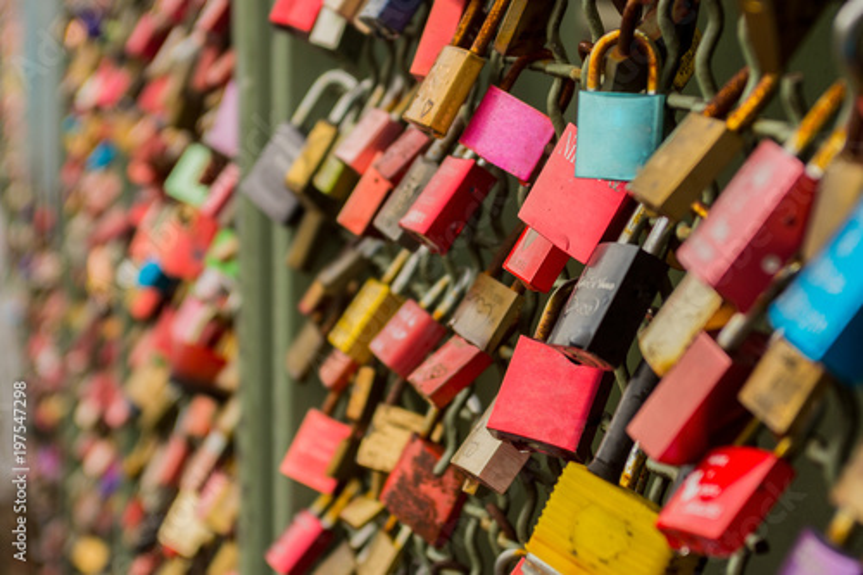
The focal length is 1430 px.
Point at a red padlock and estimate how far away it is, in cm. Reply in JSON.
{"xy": [575, 204], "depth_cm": 51.1}
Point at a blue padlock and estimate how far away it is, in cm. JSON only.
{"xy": [618, 120], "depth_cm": 48.1}
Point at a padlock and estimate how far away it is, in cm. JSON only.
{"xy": [760, 214], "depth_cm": 42.3}
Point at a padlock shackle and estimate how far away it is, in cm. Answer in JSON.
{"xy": [817, 118], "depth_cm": 43.0}
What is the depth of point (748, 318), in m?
0.430
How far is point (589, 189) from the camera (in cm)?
50.8
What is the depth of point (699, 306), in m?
0.453
